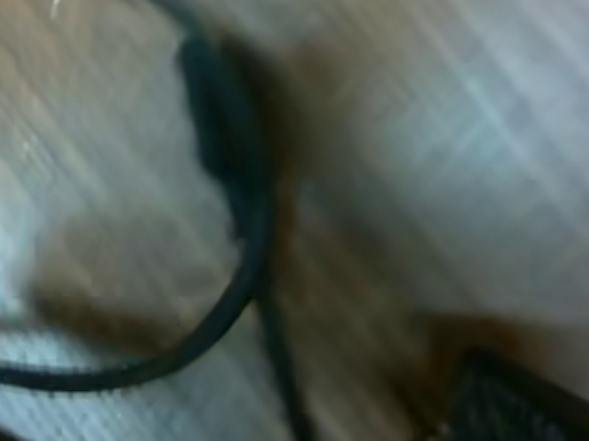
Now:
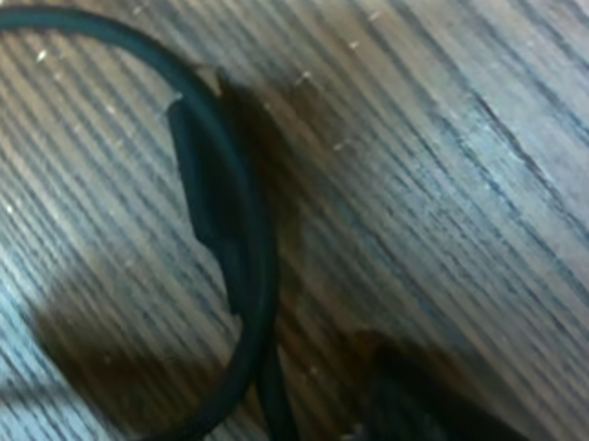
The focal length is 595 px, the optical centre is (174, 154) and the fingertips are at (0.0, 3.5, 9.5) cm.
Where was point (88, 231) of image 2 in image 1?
[102, 168]
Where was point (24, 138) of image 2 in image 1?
[40, 78]
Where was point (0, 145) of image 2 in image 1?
[18, 85]
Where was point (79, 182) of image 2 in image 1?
[93, 121]
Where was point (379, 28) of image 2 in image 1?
out of view
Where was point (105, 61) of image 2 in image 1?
[119, 4]
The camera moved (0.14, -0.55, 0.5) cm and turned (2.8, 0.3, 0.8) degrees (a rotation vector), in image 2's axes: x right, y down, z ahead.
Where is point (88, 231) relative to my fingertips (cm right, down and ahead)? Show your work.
Match in image 1: (102, 168)
Lens distortion: small
Without the rotation = (102, 168) rotated by (-2.8, -0.3, -0.8) degrees = (99, 198)
Parallax in y = 198 - 231 = -33 px
Pixels from centre = 198 - 154 = 44 px
Depth = (focal length × move down - pixels from centre × move ahead) / parallax = (595 × (-0.55) - 44 × 0.5) / (-33) = (-327.25 - 22) / (-33) = -349.25 / (-33) = 10.6 cm
Right of the camera = (x - centre x) × depth / focal length = (88 - 174) × 10.6 / 595 = -1.5 cm
Down from the camera = (y - centre y) × depth / focal length = (231 - 154) × 10.6 / 595 = 1.4 cm
From the fingertips = (right, down, depth) - fingertips = (-1.5, 1.4, 10.6) - (0.0, 3.5, 9.5) = (-1.5, -2.1, 1.1) cm
Between the fingers? no
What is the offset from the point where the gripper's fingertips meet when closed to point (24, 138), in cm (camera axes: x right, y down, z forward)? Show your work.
Match in image 1: (40, 78)
Lens distortion: small
Without the rotation = (40, 78) rotated by (-2.8, -0.3, -0.8) degrees = (37, 109)
Parallax in y = 109 - 138 = -29 px
Pixels from centre = 109 - 154 = -45 px
Depth = (focal length × move down - pixels from centre × move ahead) / parallax = (595 × (-0.55) - (-45) × 0.5) / (-29) = (-327.25 - (-22.5)) / (-29) = -304.75 / (-29) = 10.5 cm
Right of the camera = (x - centre x) × depth / focal length = (24 - 174) × 10.5 / 595 = -2.6 cm
Down from the camera = (y - centre y) × depth / focal length = (138 - 154) × 10.5 / 595 = -0.3 cm
From the fingertips = (right, down, depth) - fingertips = (-2.6, -0.3, 10.5) - (0.0, 3.5, 9.5) = (-2.6, -3.8, 1.0) cm
Between the fingers? no
